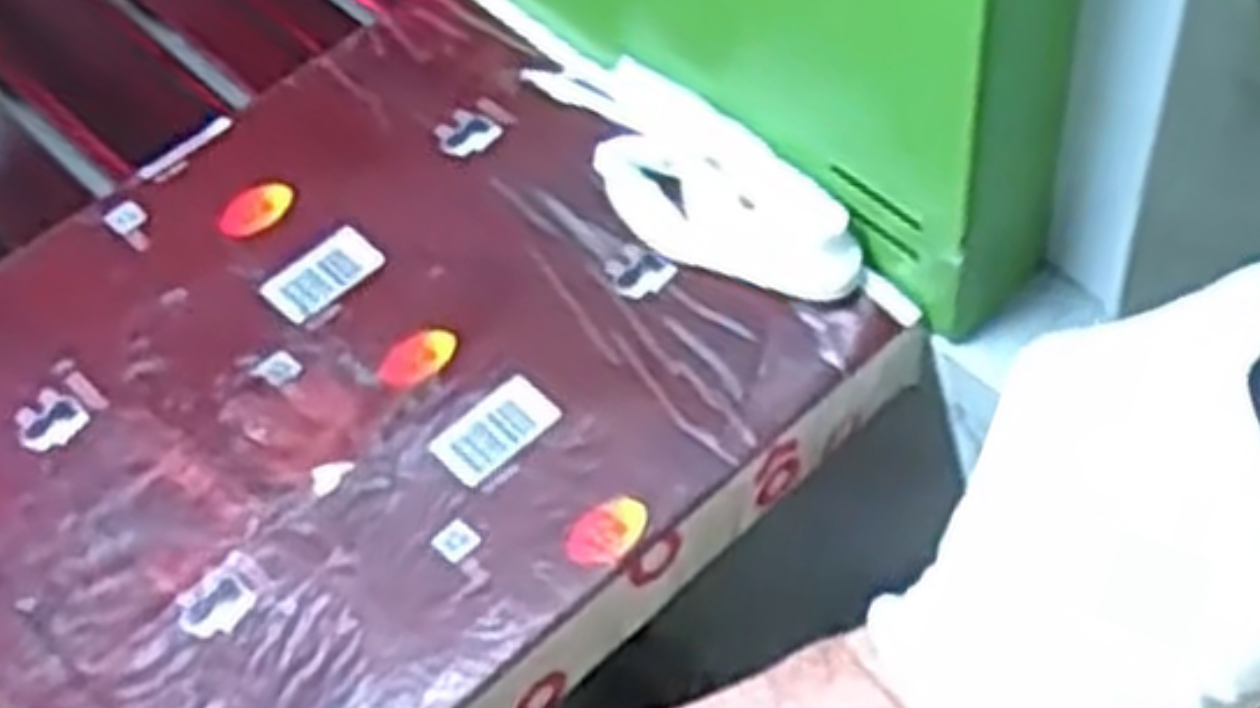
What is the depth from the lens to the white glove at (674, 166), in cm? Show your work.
Opposite edges: (526, 71), (844, 301)
True size parallel to the image plane ≈ 13.6 cm
Size in the image = sqrt((844 - 526)^2 + (301 - 71)^2) = 392 px
Focal length ≈ 1730 px
Distance = focal length * true size / size in the image = 1730 * 13.6 / 392 = 60.0 cm
